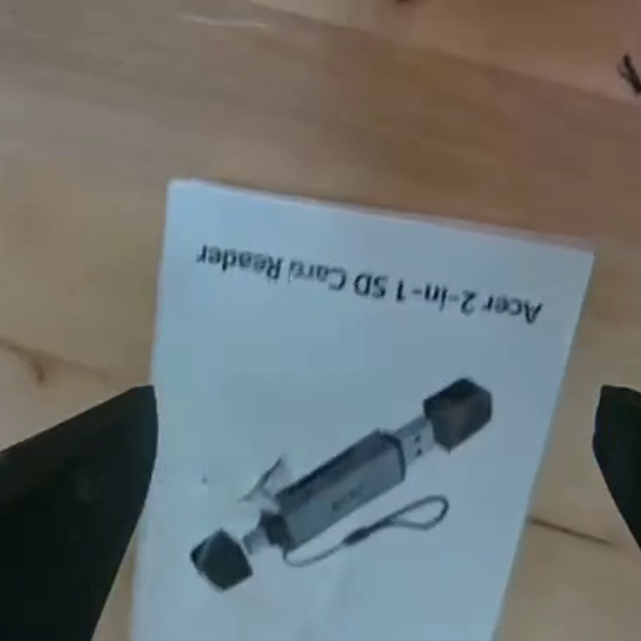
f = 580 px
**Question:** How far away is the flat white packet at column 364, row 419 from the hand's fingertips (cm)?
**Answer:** 2.6

